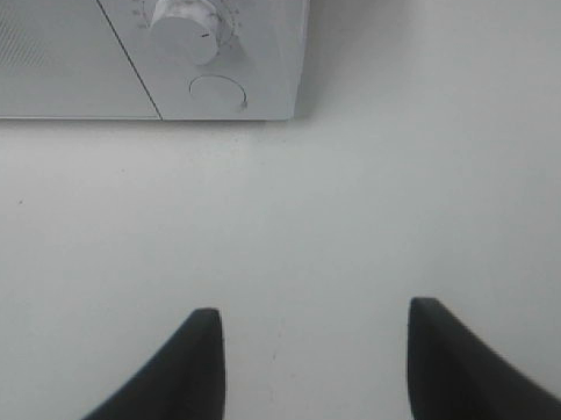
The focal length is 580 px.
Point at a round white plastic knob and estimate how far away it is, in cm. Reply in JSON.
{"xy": [186, 29], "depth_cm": 29.7}
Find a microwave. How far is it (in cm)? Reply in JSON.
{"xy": [137, 28], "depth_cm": 32.0}
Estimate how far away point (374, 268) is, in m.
0.352
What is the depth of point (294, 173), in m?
0.389
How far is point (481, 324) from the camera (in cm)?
33.1
